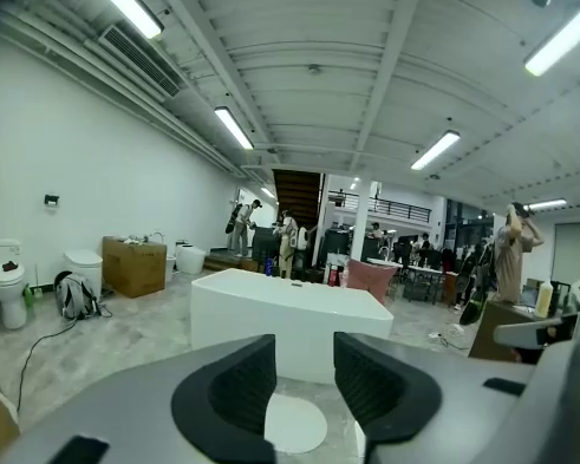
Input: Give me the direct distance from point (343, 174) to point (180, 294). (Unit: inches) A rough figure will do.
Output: 155 in.
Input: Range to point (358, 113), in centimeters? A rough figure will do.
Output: 223 cm.
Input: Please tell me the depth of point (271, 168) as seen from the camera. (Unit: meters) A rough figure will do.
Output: 4.31 m.
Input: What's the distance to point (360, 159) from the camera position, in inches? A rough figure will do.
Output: 141 in.
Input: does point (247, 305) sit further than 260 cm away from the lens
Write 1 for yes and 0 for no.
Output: 0
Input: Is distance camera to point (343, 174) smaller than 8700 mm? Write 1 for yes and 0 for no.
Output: 1
